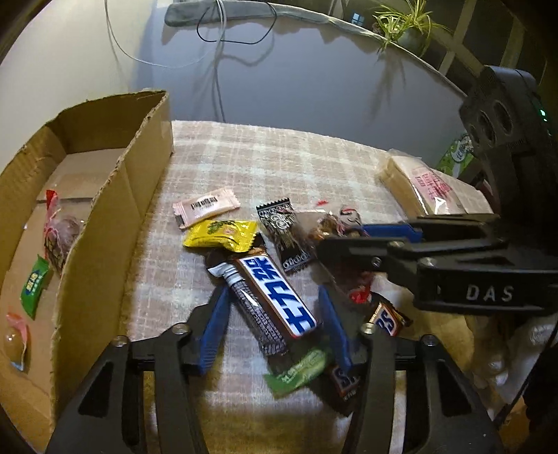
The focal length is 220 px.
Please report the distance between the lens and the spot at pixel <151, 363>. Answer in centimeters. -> ~5.8 cm.
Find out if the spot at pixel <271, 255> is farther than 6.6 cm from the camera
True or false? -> True.
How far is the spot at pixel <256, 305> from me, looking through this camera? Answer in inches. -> ~4.2 in.
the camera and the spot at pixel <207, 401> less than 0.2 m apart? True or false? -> True.
